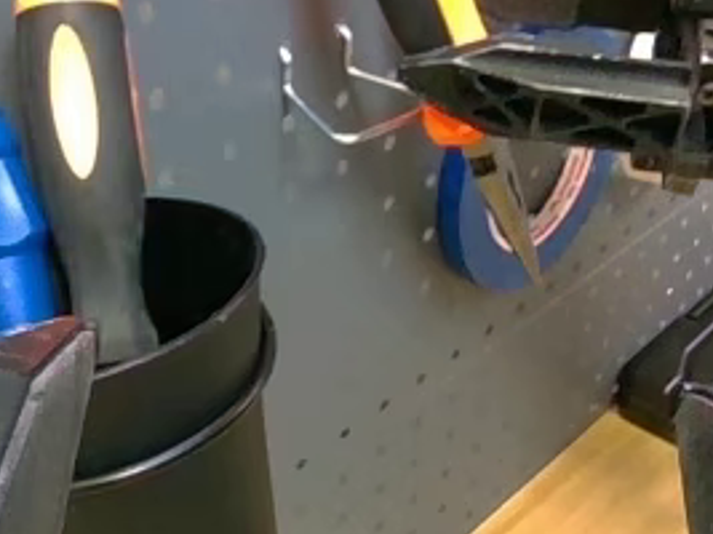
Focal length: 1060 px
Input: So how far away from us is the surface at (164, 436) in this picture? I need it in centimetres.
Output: 18.8
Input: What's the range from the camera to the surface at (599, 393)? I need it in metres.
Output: 0.590
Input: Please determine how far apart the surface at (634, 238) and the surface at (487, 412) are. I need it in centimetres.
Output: 12.8
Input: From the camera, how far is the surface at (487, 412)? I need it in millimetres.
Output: 495
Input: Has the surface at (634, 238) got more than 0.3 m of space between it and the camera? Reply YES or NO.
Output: YES
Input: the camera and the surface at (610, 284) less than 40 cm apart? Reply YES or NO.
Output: NO
